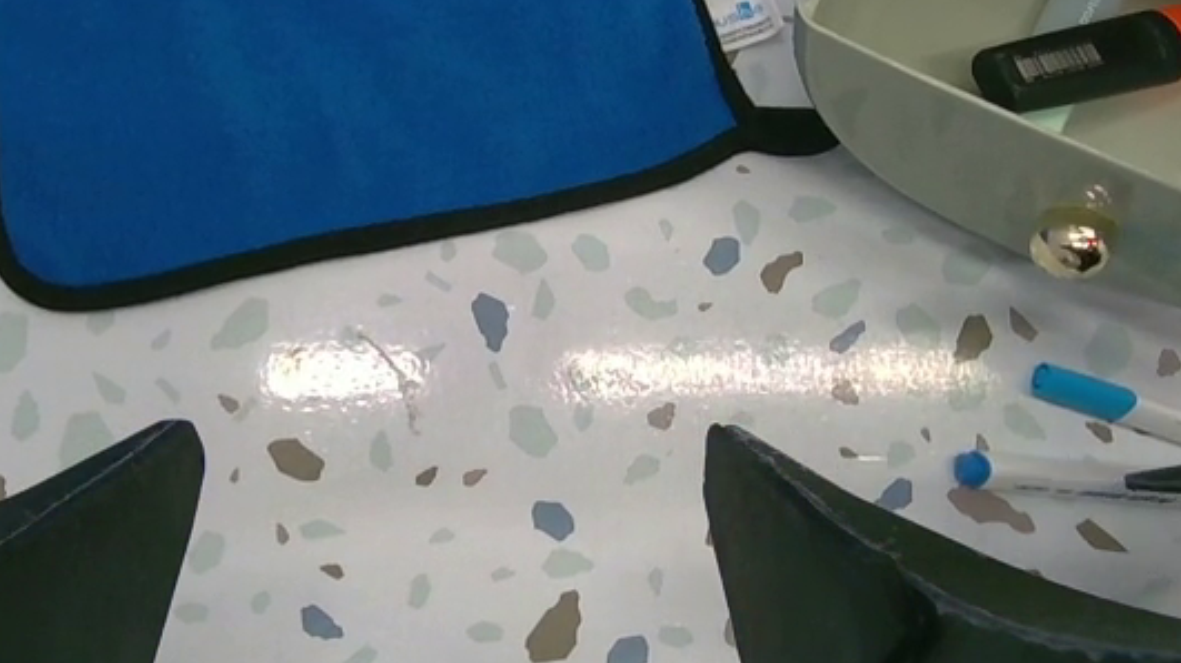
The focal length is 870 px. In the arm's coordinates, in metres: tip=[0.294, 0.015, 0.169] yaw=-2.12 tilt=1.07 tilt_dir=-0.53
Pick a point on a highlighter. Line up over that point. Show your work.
Highlighter: at (1128, 54)
Where the gripper would land: (478, 471)
Gap right in the picture ≈ 0.216 m
Gap up in the picture ≈ 0.134 m
Picture right, in the arm's axes = (cos(yaw), sin(yaw)) = (cos(-2.12), sin(-2.12)) = (-0.522, -0.853)
Picture up, in the arm's axes = (-sin(yaw), cos(yaw)) = (0.853, -0.522)
Move = gap right × picture right + gap up × picture up = 0.216 × (-0.522, -0.853) + 0.134 × (0.853, -0.522) = (0.002, -0.254) m
Goal = tip + move = (0.294, 0.015) + (0.002, -0.254) = (0.296, -0.239) m
Length of the move = √(0.002² + (-0.254)²) = 0.254 m
Lined up already (within 0.02 m)? 0.254 ≥ 0.02, so no
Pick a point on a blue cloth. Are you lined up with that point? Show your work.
Blue cloth: at (301, 10)
Where the gripper would land: (478, 471)
Gap right in the picture ≈ -0.070 m
Gap up in the picture ≈ 0.176 m
Picture right, in the arm's axes = (cos(yaw), sin(yaw)) = (cos(-2.12), sin(-2.12)) = (-0.522, -0.853)
Picture up, in the arm's axes = (-sin(yaw), cos(yaw)) = (0.853, -0.522)
Move = gap right × picture right + gap up × picture up = -0.070 × (-0.522, -0.853) + 0.176 × (0.853, -0.522) = (0.187, -0.032) m
Goal = tip + move = (0.294, 0.015) + (0.187, -0.032) = (0.481, -0.017) m
Length of the move = √(0.187² + (-0.032)²) = 0.190 m
Lined up (within 0.02 m)? 0.190 ≥ 0.02, so no
